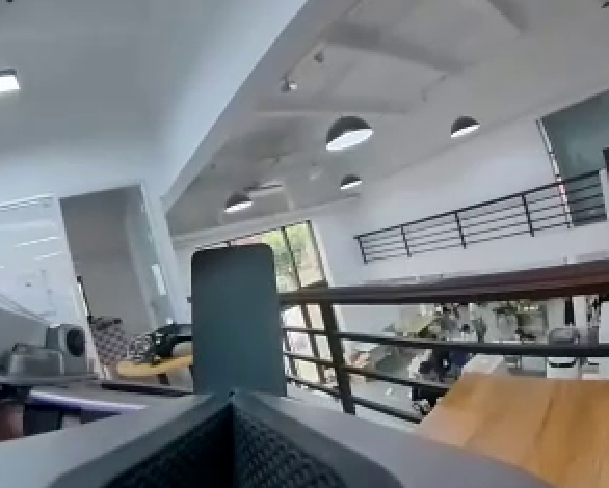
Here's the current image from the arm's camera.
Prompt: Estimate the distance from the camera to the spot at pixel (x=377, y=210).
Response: approximately 27.5 feet

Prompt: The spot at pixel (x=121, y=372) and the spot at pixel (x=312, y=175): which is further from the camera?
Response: the spot at pixel (x=312, y=175)

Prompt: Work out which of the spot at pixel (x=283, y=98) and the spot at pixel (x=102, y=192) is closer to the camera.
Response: the spot at pixel (x=102, y=192)

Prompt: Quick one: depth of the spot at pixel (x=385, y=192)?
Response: approximately 26.7 feet

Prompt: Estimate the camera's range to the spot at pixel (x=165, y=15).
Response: approximately 7.2 feet

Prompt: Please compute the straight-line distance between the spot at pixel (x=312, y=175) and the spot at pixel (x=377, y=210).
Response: approximately 7.1 feet

